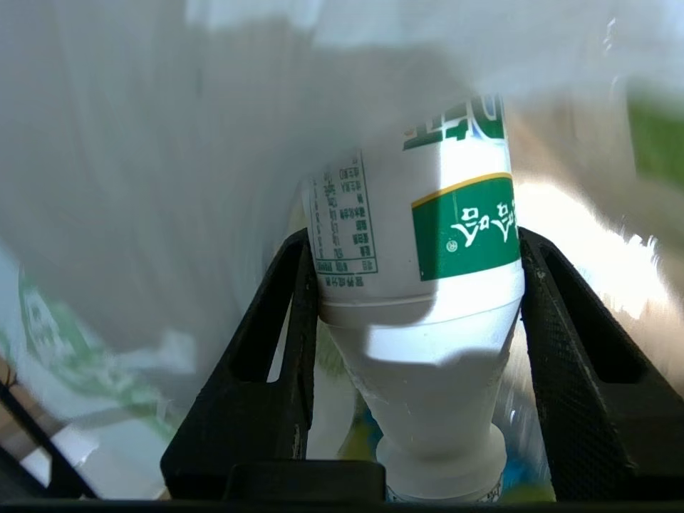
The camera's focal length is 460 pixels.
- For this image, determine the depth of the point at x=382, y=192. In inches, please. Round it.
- It's about 4 in away.
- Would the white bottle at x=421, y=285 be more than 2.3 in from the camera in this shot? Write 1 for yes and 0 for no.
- 1
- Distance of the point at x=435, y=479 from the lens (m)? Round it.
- I'd say 0.12 m.
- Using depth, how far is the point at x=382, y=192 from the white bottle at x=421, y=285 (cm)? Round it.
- I get 2 cm.
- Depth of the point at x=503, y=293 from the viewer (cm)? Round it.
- It's about 10 cm away.
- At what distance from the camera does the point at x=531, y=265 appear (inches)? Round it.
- It's 4 in away.
